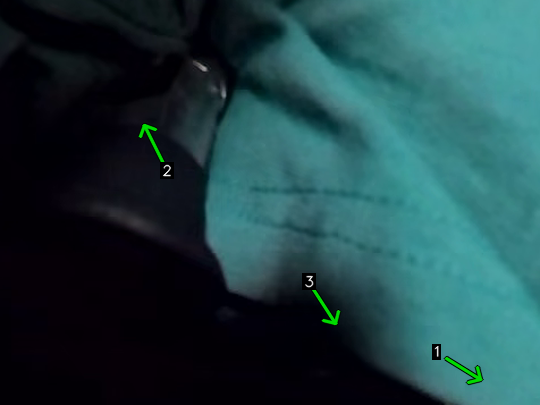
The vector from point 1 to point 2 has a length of 0.066 meters.
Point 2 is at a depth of 0.064 meters.
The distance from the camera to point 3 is 0.056 meters.
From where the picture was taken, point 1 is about 0.047 meters away.
